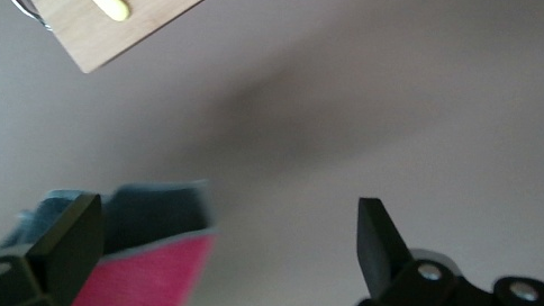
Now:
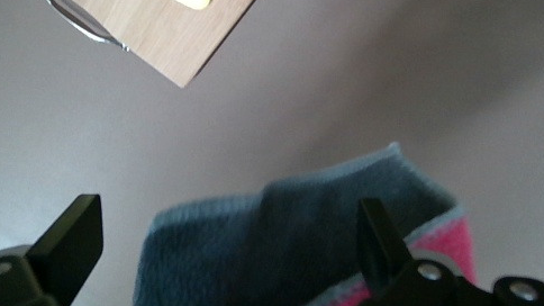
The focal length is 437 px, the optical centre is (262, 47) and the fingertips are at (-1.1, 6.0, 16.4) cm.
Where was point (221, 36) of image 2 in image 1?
[127, 45]
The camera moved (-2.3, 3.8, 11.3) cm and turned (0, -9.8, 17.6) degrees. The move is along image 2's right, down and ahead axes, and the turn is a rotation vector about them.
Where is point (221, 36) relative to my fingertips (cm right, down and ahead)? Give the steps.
Same point in image 1: (127, 45)
Lens distortion: small
Corrected for the turn = (127, 45) rotated by (0, 9.8, -17.6) degrees = (210, 73)
Disparity in y = 73 - 36 = 37 px
Pixels from centre = 73 - 47 = 26 px
Depth = (focal length * move down - pixels from centre * move ahead) / disparity = (437 * 3.8 - 26 * 11.3) / 37 = (1660.6 - 293.8) / 37 = 1366.8 / 37 = 36.9 cm
Right of the camera = (x - centre x) * depth / focal length = (221 - 262) * 36.9 / 437 = -3.5 cm
Down from the camera = (y - centre y) * depth / focal length = (36 - 47) * 36.9 / 437 = -0.9 cm
Offset = (right, down, depth) - fingertips = (-3.5, -0.9, 36.9) - (-1.1, 6.0, 16.4) = (-2.4, -6.9, 20.5) cm
Between the fingers? no
